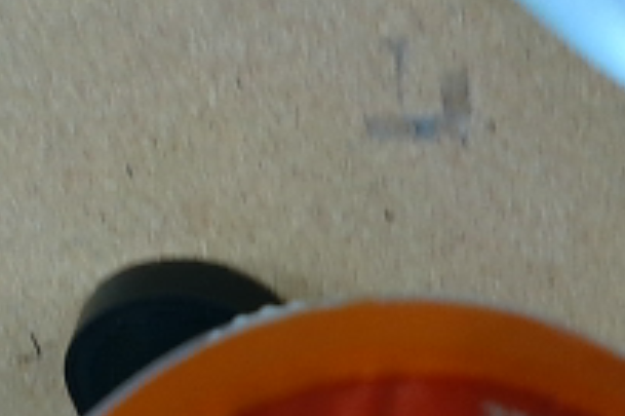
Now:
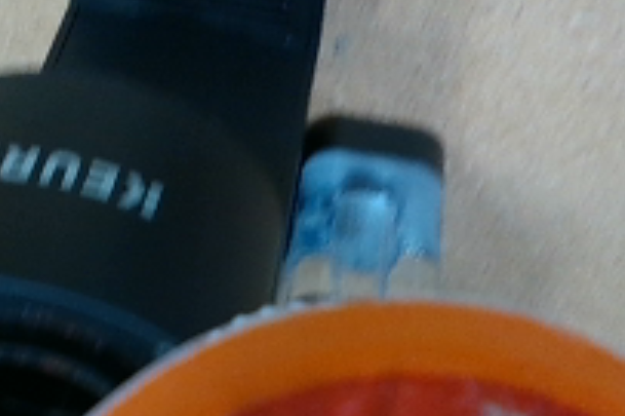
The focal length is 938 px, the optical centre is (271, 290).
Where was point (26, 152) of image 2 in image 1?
out of view
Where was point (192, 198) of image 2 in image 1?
out of view
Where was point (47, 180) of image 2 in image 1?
out of view
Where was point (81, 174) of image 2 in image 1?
out of view
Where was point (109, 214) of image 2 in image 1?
out of view
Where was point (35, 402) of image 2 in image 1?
out of view
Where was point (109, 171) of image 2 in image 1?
out of view
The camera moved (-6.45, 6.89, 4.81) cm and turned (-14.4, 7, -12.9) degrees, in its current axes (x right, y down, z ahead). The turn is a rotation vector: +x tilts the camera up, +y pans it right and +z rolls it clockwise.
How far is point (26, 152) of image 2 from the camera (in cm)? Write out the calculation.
In image 1: out of view, so can't triangulate
Estimated depth ≈ 24.0 cm
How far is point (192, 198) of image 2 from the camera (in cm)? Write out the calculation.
In image 1: out of view, so can't triangulate
Estimated depth ≈ 25.0 cm
